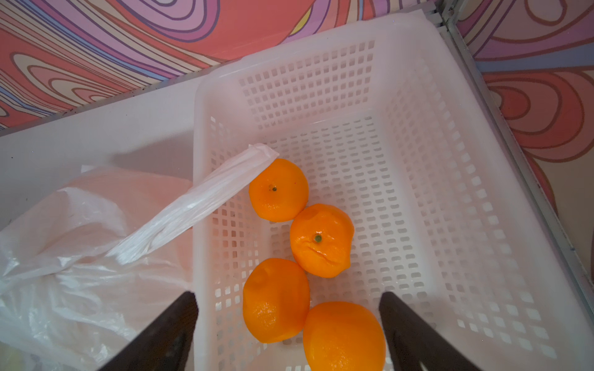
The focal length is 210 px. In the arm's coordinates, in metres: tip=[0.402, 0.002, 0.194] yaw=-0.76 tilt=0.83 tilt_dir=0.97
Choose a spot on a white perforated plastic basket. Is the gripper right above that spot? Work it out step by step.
White perforated plastic basket: at (450, 193)
Going straight down, the gripper lands at: (312, 280)
Offset right in the image ~ 0.143 m
Offset up in the image ~ 0.080 m
Image right, in the arm's axes = (cos(yaw), sin(yaw)) = (cos(-0.76), sin(-0.76)) = (0.725, -0.689)
Image up, in the arm's axes = (-sin(yaw), cos(yaw)) = (0.689, 0.725)
Move = offset right * image right + offset up * image up = 0.143 * (0.725, -0.689) + 0.080 * (0.689, 0.725) = (0.159, -0.041) m
Target = tip + move = (0.402, 0.002) + (0.159, -0.041) = (0.561, -0.039) m
Distance to move = sqrt(0.159**2 + (-0.041)**2) = 0.164 m
Lined up (within 0.02 m)? 0.164 >= 0.02, so no
